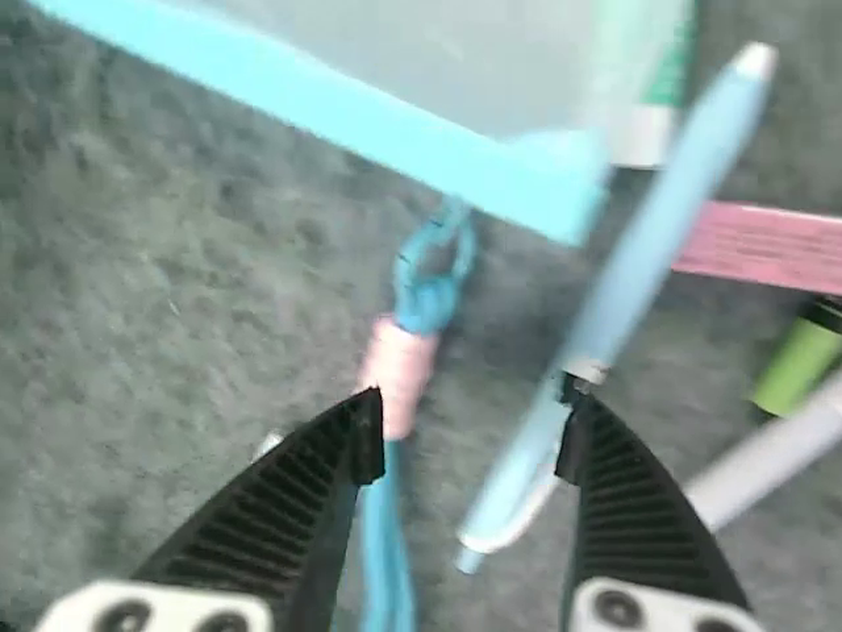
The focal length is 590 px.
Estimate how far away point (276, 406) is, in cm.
15.6
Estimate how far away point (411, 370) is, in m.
0.141
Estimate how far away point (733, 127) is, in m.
0.124
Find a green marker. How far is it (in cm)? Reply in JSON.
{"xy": [796, 357], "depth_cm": 15.0}
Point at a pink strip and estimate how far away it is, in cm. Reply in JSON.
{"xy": [763, 242], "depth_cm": 12.9}
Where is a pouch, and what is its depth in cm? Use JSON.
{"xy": [396, 45], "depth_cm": 13.0}
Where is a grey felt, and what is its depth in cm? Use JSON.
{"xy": [133, 291], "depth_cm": 14.6}
